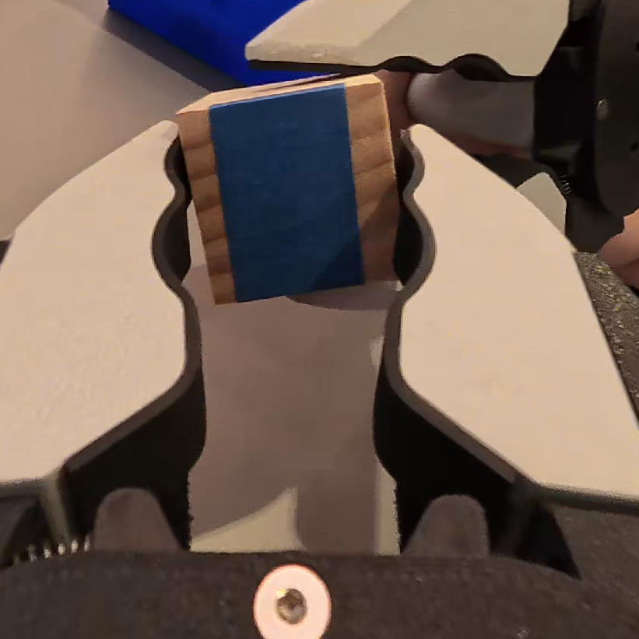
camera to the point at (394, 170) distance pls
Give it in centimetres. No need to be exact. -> 12
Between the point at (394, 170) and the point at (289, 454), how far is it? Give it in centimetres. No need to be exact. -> 24
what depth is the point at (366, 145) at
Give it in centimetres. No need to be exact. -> 11
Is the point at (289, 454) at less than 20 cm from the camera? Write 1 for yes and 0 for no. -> 0
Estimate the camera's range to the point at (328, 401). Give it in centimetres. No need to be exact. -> 36
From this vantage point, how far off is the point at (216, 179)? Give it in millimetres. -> 112
